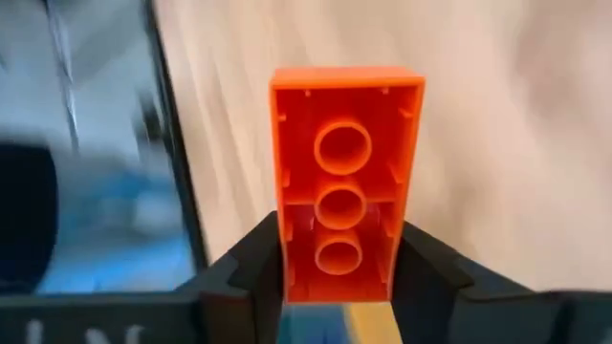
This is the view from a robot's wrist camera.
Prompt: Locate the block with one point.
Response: (346, 182)

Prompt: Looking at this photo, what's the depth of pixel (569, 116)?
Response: 10.7in from the camera.

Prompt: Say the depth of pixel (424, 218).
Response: Depth: 12.3in.

